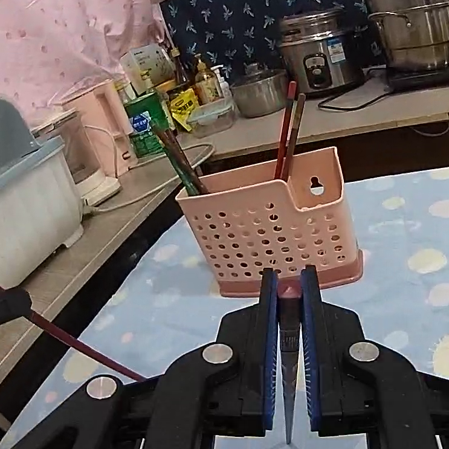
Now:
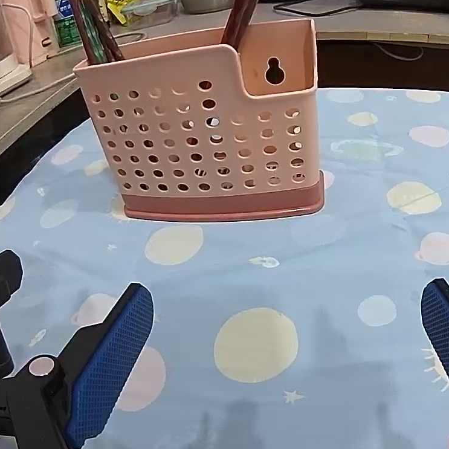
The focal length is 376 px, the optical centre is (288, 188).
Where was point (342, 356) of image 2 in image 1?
hidden
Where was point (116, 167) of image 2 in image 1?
[212, 262]
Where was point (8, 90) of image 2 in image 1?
[102, 201]
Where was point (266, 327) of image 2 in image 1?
hidden
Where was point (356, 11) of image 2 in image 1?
[388, 97]
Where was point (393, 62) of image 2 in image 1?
[426, 139]
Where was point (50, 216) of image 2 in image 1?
[161, 300]
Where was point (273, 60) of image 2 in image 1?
[314, 179]
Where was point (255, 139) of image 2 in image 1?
[308, 236]
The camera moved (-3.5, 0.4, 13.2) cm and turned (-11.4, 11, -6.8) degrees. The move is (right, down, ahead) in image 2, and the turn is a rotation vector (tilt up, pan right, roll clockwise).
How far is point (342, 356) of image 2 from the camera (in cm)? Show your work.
Same point in image 1: hidden, so can't triangulate
Depth by eye ≈ 20.5 cm
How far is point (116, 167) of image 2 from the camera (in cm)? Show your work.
Same point in image 1: (212, 262)
Lens distortion: too large to triangulate
Depth by eye ≈ 30.0 cm
